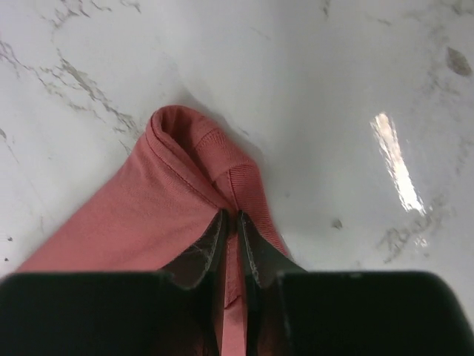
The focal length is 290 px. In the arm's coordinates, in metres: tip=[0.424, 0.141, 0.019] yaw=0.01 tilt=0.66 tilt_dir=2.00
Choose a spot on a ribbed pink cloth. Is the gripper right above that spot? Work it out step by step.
Ribbed pink cloth: at (185, 172)
Spot straight below the gripper: (231, 219)
Gap right in the picture ≈ -0.023 m
Gap up in the picture ≈ 0.024 m
Picture right, in the arm's axes = (cos(yaw), sin(yaw)) = (cos(0.01), sin(0.01)) = (1.000, 0.010)
Picture up, in the arm's axes = (-sin(yaw), cos(yaw)) = (-0.010, 1.000)
Move = gap right · picture right + gap up · picture up = -0.023 · (1.000, 0.010) + 0.024 · (-0.010, 1.000) = (-0.023, 0.024) m
New position = tip + move = (0.424, 0.141) + (-0.023, 0.024) = (0.401, 0.165) m
Length of the move = √((-0.023)² + 0.024²) = 0.033 m
Lined up (within 0.02 m)? 0.033 ≥ 0.02, so no
